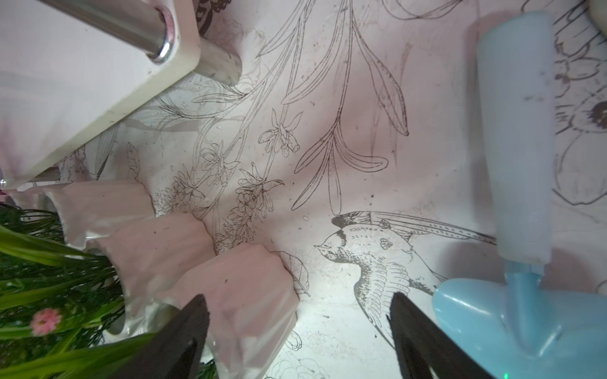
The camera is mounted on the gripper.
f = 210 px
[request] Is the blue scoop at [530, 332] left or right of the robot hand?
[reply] The blue scoop at [530, 332]? right.
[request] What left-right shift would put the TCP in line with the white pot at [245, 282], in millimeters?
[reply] 39 mm left to line up with the white pot at [245, 282].
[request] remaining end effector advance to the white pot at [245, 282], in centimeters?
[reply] 4.7 cm from the fingertips.
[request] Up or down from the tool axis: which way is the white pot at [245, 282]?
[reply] For pointing at the white pot at [245, 282], the required vertical shift in the gripper's own frame is down.
